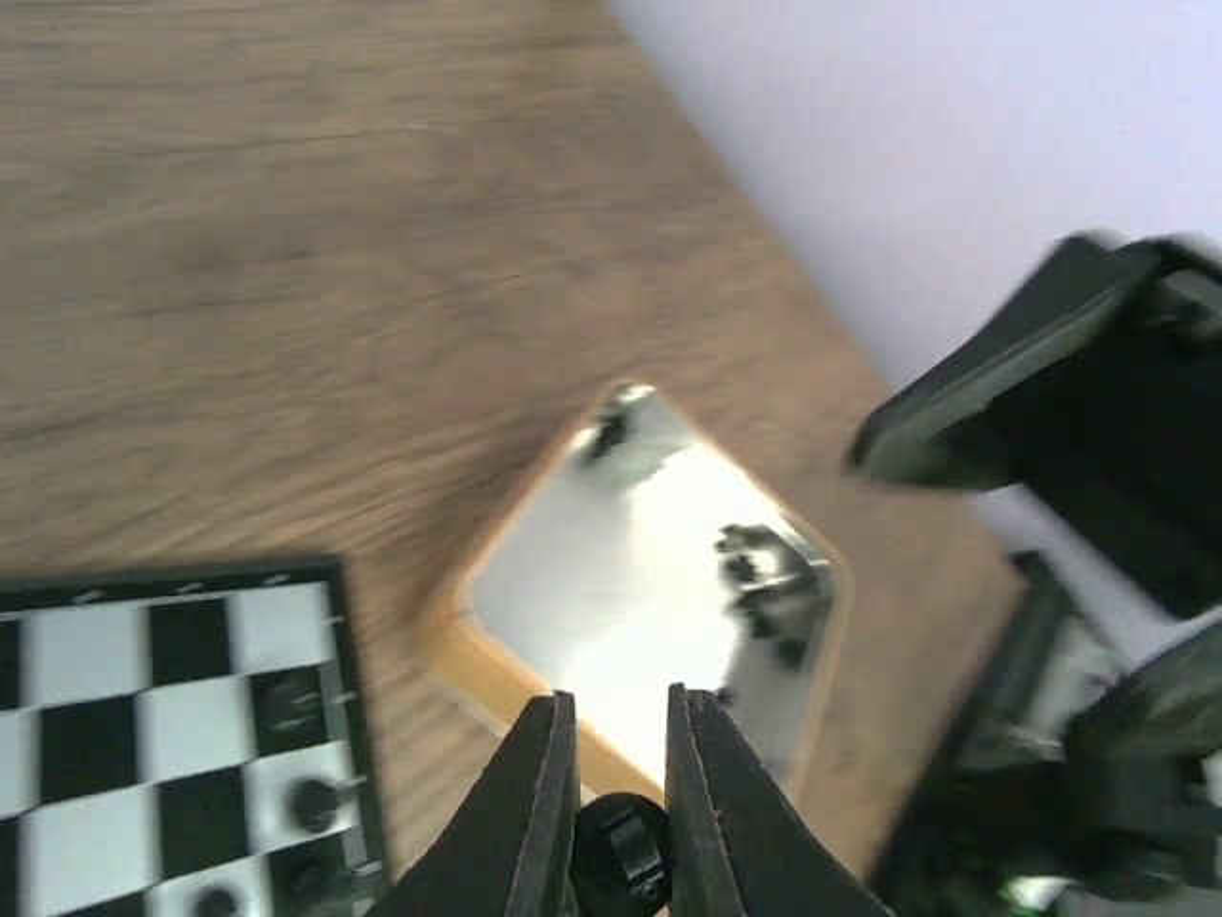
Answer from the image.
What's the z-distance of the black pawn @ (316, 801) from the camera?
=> ~27.3 centimeters
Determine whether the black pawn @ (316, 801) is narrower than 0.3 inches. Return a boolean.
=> False
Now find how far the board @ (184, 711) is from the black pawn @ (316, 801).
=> ~5.7 centimeters
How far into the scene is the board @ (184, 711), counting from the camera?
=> ~26.6 centimeters
